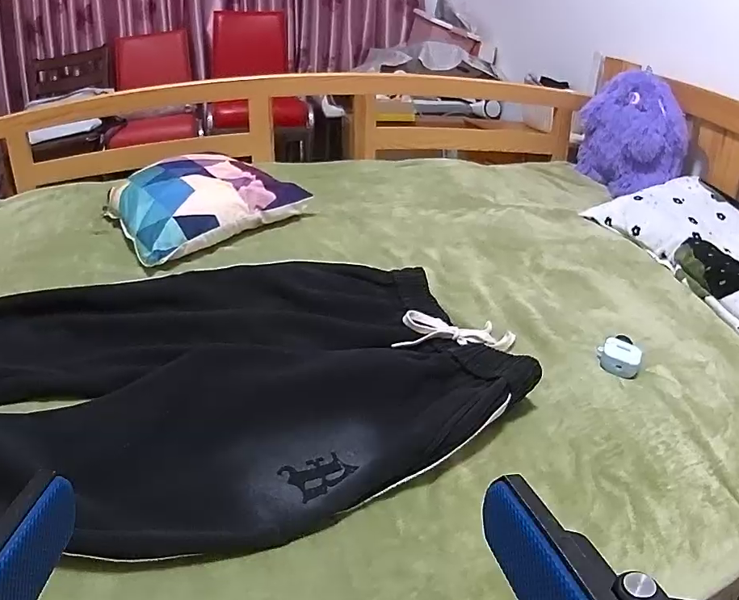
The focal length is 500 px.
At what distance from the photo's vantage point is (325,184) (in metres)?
1.159

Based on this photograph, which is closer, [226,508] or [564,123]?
[226,508]

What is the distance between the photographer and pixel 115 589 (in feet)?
1.021

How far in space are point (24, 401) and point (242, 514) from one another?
1.060 ft

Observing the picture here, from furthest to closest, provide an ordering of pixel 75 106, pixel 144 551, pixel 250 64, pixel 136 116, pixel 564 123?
pixel 250 64, pixel 136 116, pixel 564 123, pixel 75 106, pixel 144 551

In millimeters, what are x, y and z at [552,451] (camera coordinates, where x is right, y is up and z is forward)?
(200, -156, 491)

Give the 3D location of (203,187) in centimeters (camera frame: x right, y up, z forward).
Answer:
(-29.8, 21.0, 86.3)

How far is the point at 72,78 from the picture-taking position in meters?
1.952

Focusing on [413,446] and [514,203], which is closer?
[413,446]

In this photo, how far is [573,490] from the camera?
1.461ft

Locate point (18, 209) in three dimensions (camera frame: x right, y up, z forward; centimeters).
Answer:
(-85.3, 24.5, 100.0)

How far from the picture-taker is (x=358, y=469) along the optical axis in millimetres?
438

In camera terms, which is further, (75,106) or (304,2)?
(304,2)

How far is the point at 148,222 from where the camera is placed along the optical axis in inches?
31.60

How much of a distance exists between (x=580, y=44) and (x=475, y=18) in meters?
0.847

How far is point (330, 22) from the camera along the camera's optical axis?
2.326m

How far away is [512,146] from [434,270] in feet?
2.709

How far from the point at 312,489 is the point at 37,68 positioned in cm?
252.1

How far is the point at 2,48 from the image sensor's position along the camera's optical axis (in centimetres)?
179.6

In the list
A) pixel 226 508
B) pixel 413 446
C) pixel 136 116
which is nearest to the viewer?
pixel 226 508

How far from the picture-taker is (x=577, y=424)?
529mm

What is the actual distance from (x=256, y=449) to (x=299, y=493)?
66 mm

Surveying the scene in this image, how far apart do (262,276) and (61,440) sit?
1.201ft
